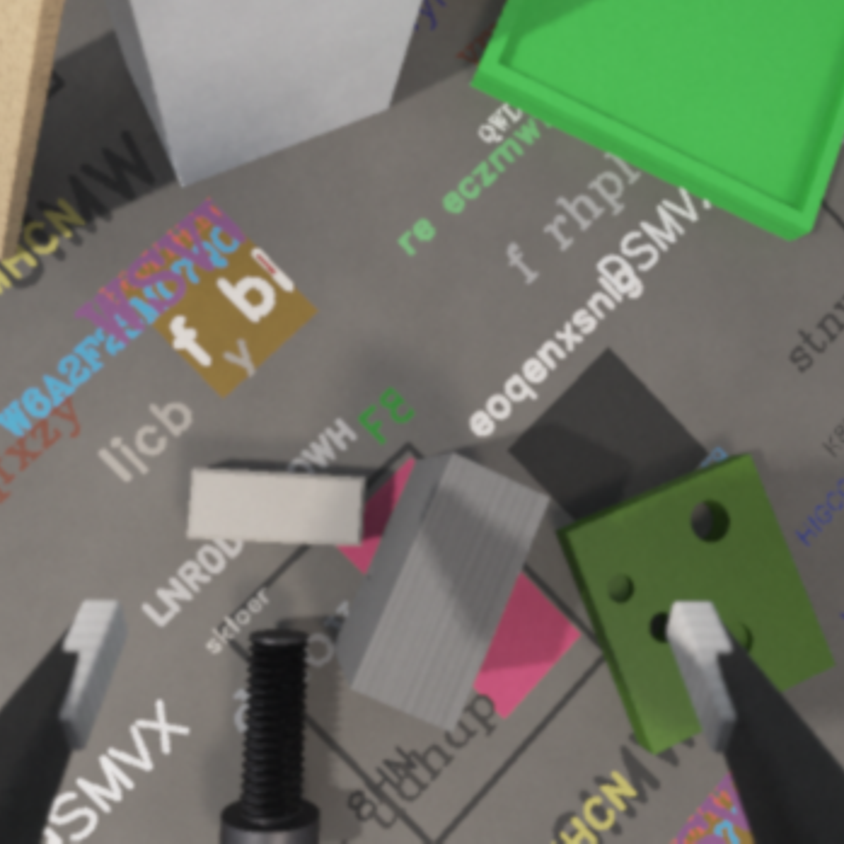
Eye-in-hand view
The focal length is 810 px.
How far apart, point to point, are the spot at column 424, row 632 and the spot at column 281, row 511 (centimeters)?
6.5 centimetres.
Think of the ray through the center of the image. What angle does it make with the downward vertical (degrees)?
12°.
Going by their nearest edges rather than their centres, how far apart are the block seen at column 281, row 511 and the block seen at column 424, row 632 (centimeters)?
0.7 centimetres.
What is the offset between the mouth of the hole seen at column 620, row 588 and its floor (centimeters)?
0.4 centimetres.
